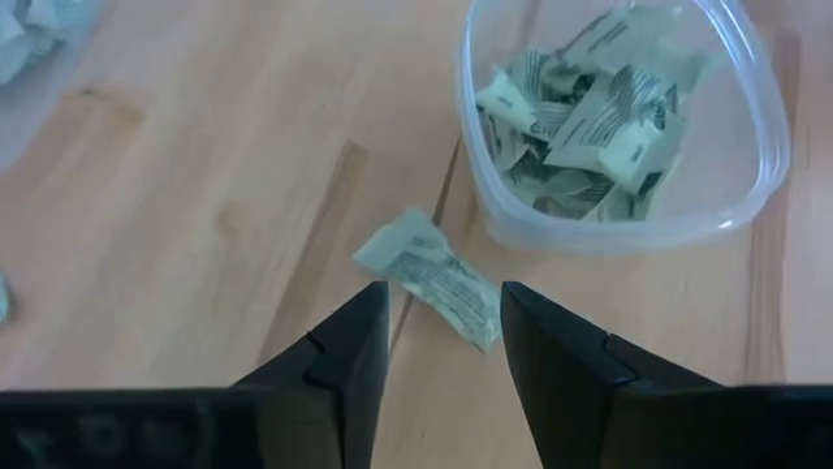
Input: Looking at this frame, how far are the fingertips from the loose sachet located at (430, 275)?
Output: approx. 0.039 m
